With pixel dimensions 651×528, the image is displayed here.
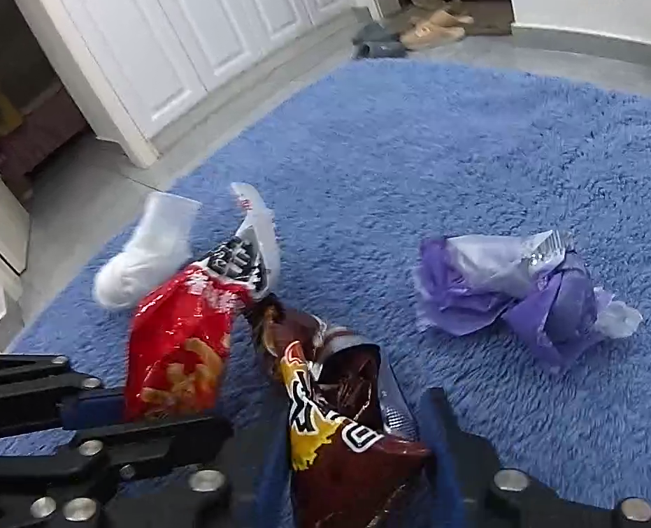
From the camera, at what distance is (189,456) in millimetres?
124

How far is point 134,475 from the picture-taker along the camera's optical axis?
10.8 centimetres

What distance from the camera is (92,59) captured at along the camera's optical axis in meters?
1.38

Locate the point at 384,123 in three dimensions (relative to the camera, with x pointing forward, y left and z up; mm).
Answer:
(250, -35, 86)

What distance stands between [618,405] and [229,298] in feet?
0.41

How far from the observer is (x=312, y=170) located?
24.2 centimetres

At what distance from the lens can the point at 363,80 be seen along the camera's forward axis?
12.20 inches

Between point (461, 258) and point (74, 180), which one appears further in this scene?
point (74, 180)

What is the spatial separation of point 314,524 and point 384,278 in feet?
0.32

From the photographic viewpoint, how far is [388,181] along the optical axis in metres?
0.21

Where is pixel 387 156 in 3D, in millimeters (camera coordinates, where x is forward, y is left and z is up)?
(223, -32, 57)

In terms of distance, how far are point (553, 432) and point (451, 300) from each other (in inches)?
2.13

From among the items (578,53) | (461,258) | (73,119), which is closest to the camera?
(461,258)

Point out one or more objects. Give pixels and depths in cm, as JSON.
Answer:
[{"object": "crumpled purple wrapper", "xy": [519, 288], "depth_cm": 11.2}, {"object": "red bag", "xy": [183, 350], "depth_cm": 12.8}, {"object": "white wad", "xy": [148, 253], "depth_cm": 21.5}, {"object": "brown snack bag", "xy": [351, 462], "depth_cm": 9.1}]

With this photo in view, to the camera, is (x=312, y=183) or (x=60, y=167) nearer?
(x=312, y=183)

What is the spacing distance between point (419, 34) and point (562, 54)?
24.20 inches

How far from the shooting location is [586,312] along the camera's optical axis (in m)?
0.10

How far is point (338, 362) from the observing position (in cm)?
12.3
